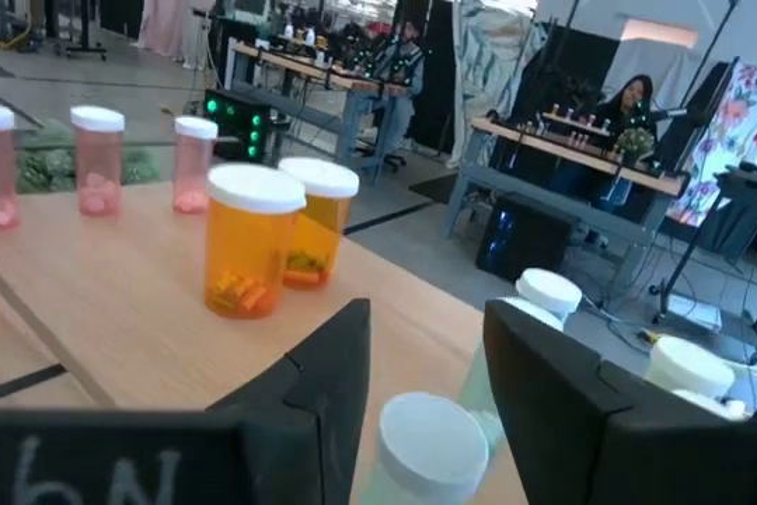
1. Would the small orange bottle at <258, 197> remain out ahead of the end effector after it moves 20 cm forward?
No
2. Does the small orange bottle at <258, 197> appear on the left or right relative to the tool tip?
left
